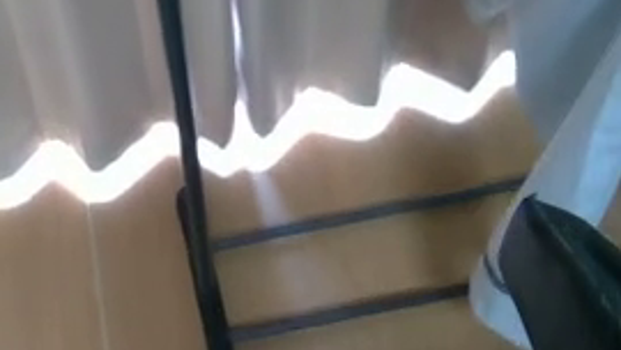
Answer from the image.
Q1. the depth at the point at 497,146, in m?
A1. 1.28 m

Q2. how far away is the point at 493,72 from the camera in this shot
(Unit: m)
A2. 1.30 m

Q3. Find the depth of the point at 435,8. (Unit: m)
A3. 1.12 m

Q4. For the log: distance between the point at 435,8 and the point at 497,141, in m?
A4. 0.27 m

Q5. 2 m: is the point at 468,88 farther than that from the camera?
A5. no

Q6. Could you work out the distance between the point at 497,146 and the point at 33,5, in m?
A6. 0.75 m

